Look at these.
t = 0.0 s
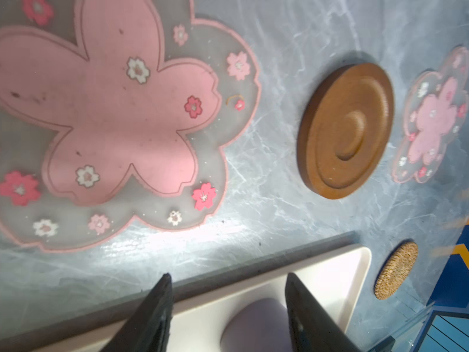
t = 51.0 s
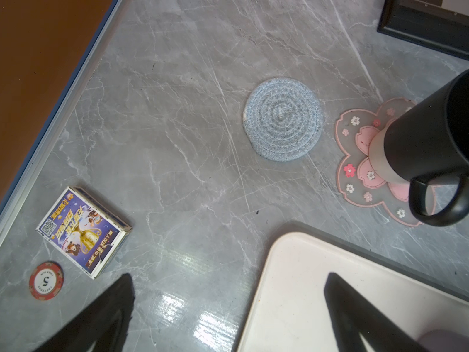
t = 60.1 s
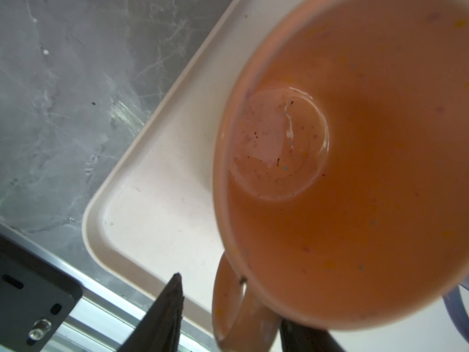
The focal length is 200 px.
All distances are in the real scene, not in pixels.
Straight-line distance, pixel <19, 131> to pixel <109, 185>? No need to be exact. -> About 7cm
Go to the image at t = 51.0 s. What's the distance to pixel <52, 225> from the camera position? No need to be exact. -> About 23cm
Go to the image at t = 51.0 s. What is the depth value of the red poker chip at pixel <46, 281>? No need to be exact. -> About 23cm
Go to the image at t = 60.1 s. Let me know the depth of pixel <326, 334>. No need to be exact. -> About 6cm
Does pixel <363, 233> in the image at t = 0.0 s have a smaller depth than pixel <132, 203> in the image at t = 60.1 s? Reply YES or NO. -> NO
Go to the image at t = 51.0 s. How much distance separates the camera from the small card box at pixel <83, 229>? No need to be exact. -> About 22cm
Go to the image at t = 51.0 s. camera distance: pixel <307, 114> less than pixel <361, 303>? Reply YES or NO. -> NO
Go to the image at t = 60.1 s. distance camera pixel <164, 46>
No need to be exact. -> About 12cm
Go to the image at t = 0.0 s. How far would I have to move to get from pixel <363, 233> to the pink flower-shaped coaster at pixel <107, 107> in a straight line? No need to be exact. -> About 30cm
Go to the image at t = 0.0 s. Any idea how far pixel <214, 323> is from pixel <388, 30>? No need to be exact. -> About 28cm
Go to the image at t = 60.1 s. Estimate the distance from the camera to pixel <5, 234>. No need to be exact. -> About 14cm
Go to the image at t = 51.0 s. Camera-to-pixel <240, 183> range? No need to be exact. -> About 25cm
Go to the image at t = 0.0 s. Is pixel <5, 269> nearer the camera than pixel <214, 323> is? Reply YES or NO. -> YES
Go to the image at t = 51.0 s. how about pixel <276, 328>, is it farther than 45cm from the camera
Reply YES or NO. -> NO
